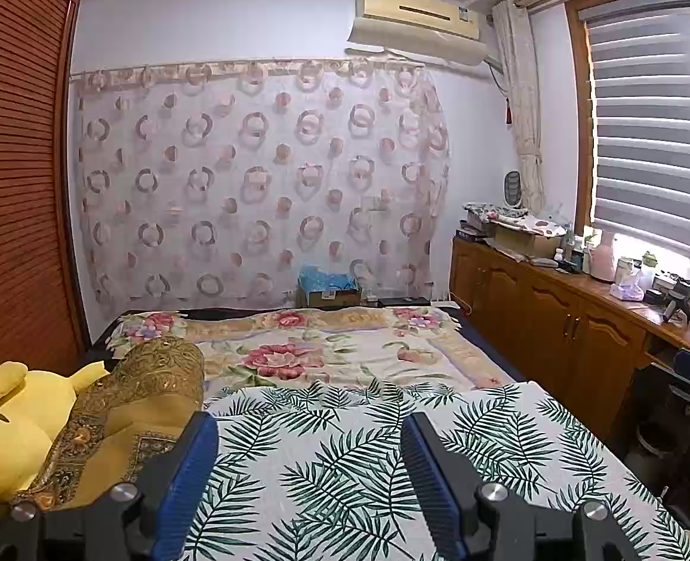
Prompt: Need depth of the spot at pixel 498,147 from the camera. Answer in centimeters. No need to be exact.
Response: Maybe 233 cm.

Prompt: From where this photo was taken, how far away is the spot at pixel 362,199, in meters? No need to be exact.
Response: 2.19 m or so.

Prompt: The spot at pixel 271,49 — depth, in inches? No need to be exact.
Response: Roughly 72 in from the viewpoint.

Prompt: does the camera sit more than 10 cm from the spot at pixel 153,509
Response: nope

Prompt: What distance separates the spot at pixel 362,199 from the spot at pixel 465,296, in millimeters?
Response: Roughly 904 mm in a straight line.

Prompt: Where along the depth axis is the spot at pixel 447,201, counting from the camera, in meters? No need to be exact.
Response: About 2.34 m from the camera.

